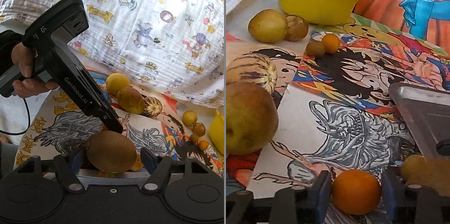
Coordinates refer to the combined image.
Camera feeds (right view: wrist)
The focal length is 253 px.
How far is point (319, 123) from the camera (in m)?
0.224
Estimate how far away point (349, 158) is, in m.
0.204
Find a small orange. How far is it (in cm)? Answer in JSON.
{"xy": [356, 191], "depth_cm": 14.2}
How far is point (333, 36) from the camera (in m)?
0.393
